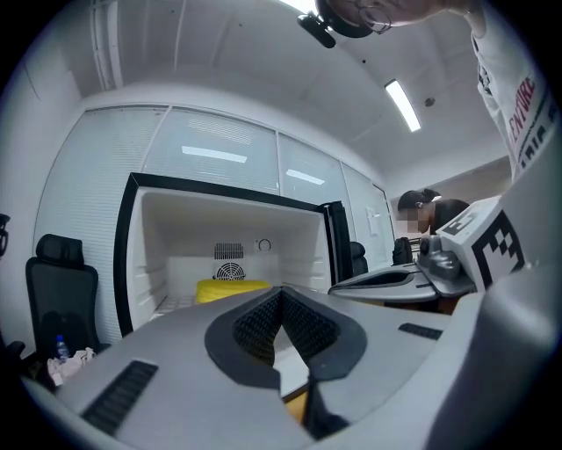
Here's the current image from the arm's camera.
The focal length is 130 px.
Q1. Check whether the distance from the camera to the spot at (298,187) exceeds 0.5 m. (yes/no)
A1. yes

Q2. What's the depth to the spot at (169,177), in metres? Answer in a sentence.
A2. The spot at (169,177) sits about 0.152 m away.

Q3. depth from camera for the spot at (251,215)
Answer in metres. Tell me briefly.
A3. Depth: 0.272 m.

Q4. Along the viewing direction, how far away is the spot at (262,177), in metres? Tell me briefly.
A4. Roughly 1.083 m.

